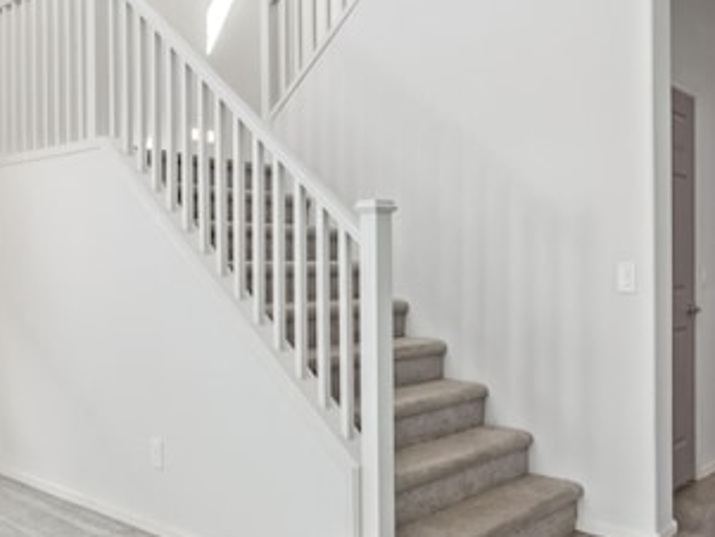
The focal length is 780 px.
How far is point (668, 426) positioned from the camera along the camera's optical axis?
9.73 ft

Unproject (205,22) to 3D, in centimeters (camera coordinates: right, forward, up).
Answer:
(-100, 560, 169)

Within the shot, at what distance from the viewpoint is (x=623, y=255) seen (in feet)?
9.73

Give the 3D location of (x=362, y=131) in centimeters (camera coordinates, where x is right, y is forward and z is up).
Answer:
(4, 404, 70)

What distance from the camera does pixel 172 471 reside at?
11.0ft

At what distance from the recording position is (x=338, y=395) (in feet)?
9.87

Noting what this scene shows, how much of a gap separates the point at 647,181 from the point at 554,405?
102cm

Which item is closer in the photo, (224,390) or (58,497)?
(224,390)

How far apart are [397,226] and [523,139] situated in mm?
870

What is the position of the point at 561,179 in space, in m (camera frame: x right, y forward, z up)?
(0.86, 3.16, 0.37)

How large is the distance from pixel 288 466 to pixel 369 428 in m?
0.42

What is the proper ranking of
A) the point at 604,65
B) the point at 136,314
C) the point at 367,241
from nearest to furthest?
1. the point at 367,241
2. the point at 604,65
3. the point at 136,314

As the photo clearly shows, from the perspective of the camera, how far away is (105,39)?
12.8ft

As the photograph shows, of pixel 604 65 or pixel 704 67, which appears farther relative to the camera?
pixel 704 67

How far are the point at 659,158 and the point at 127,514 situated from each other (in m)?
2.71

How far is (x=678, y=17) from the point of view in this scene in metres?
3.65

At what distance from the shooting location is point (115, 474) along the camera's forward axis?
3707 millimetres

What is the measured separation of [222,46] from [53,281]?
2.29 meters

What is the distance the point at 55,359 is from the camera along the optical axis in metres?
4.12

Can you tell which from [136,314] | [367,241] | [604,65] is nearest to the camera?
[367,241]

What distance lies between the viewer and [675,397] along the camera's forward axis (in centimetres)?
360

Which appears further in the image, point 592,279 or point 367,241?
point 592,279

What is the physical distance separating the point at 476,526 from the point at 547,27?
2.02 meters
